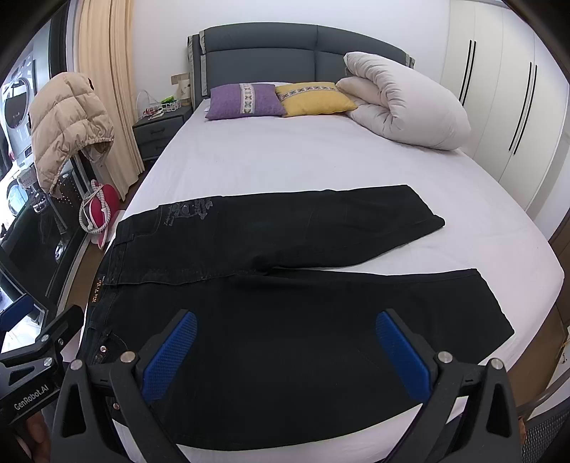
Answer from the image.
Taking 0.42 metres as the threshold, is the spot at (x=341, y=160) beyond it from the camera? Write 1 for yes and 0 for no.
1
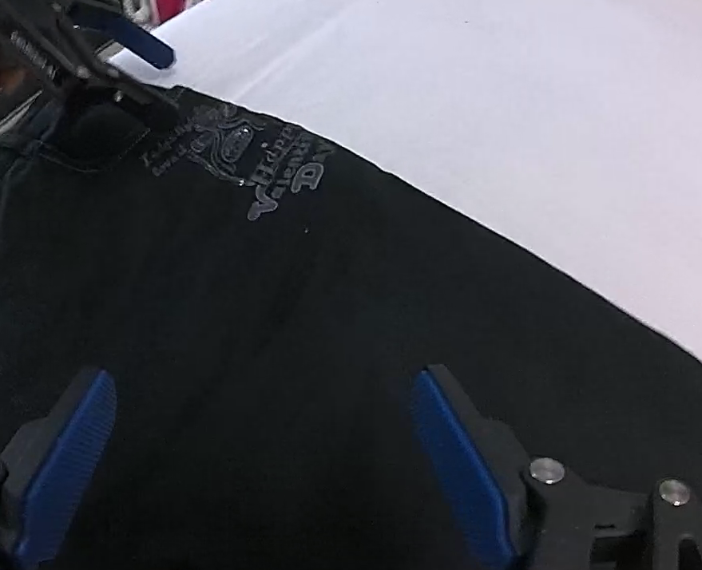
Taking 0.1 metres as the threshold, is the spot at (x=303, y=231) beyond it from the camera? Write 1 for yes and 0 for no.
1
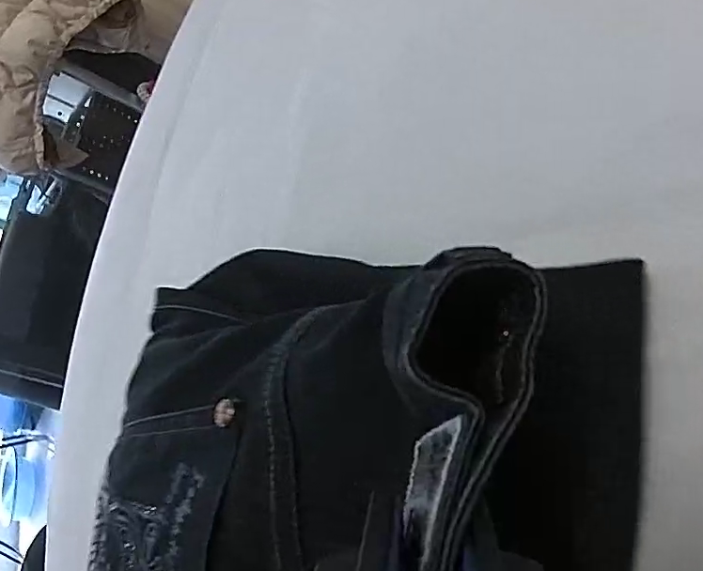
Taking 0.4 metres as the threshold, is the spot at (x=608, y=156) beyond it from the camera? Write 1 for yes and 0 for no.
0
